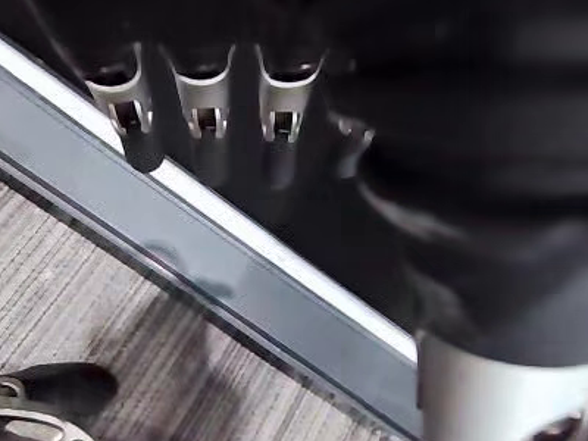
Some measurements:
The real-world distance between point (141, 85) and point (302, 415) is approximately 20.4 inches.
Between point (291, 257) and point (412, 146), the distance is 16.2 inches.
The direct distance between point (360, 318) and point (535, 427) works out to 16.1 inches.
